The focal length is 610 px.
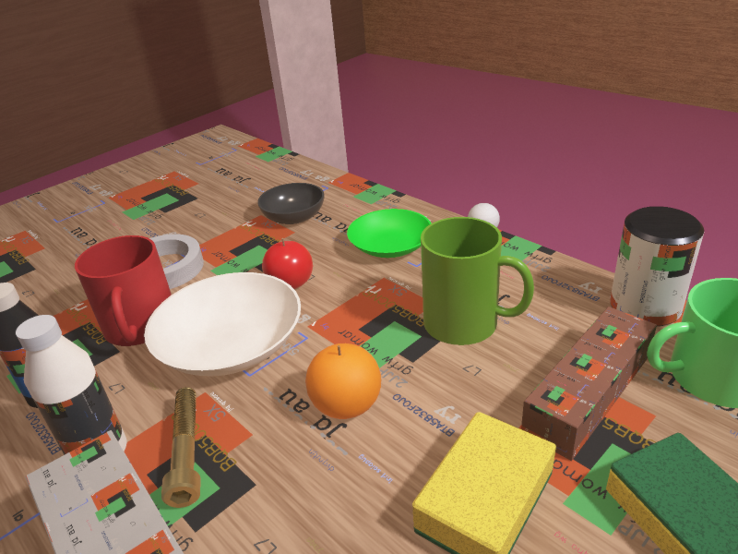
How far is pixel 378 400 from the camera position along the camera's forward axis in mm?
596

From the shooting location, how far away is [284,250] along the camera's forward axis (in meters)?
0.730

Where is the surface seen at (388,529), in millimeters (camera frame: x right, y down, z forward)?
(16, 199, 481)

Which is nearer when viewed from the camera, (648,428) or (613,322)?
(648,428)

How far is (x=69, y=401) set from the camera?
503mm

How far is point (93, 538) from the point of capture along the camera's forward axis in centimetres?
41.8

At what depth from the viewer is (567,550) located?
1.494 ft

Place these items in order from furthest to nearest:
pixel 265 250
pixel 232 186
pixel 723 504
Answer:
pixel 232 186 → pixel 265 250 → pixel 723 504

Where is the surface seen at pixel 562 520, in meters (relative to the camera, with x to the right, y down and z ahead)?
(0.151, 0.190, 0.476)

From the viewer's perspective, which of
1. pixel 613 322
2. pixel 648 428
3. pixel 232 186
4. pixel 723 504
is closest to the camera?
pixel 723 504

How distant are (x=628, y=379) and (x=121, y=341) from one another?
0.540 meters

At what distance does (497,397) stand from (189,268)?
16.92 inches

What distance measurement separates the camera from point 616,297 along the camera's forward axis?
662 millimetres

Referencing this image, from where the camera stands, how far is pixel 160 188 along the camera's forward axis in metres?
1.034

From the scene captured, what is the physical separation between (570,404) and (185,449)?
0.334 meters

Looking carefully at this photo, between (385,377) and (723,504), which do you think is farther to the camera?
(385,377)

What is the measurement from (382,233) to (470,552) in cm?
48.5

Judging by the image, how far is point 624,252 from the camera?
24.87 inches

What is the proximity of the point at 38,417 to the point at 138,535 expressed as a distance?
26.3 centimetres

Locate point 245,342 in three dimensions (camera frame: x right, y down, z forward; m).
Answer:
(-0.137, 0.072, 0.678)

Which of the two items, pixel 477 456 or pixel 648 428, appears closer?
pixel 477 456

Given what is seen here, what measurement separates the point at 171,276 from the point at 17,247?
30.3cm

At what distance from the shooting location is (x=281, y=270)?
724mm
